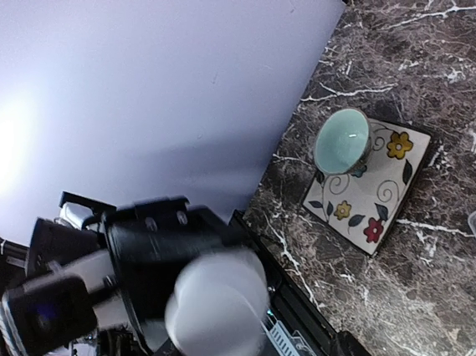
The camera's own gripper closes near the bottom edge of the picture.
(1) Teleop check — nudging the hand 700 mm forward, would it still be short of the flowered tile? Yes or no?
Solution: no
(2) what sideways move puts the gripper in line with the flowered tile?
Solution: Roughly 178 mm right.
